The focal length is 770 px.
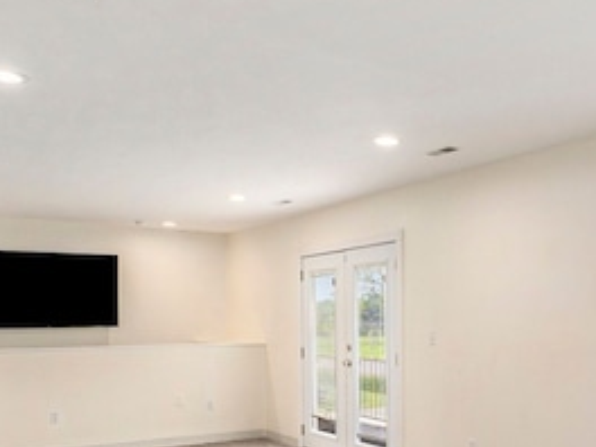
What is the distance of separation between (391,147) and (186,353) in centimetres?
446

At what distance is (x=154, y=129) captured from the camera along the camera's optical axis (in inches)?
190

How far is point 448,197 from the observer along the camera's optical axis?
5.93 metres

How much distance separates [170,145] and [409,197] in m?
2.10

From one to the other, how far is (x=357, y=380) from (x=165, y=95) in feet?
12.6

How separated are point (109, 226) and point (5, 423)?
8.22 ft

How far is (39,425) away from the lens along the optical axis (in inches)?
310

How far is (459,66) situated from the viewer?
345 cm

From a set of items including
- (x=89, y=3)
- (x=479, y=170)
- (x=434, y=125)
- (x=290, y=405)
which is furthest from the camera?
(x=290, y=405)

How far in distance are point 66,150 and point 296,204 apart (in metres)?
2.53

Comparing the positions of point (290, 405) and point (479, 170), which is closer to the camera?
point (479, 170)

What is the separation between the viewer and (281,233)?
8624 mm

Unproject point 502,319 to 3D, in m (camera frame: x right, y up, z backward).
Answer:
(1.43, -0.67, -5.23)

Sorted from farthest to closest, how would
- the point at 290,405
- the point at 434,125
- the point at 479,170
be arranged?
1. the point at 290,405
2. the point at 479,170
3. the point at 434,125

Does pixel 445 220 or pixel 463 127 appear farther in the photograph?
pixel 445 220

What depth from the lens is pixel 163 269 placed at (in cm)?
955

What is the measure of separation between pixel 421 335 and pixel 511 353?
1.14 meters

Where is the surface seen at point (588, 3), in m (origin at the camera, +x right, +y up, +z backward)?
(1.03, 0.79, -2.71)

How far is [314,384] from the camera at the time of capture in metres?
7.92

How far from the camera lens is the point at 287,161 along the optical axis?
5522mm

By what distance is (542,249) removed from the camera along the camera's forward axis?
4905 millimetres

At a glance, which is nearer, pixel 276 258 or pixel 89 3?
pixel 89 3

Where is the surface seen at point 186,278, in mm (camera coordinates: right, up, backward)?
(-1303, -696, -9686)
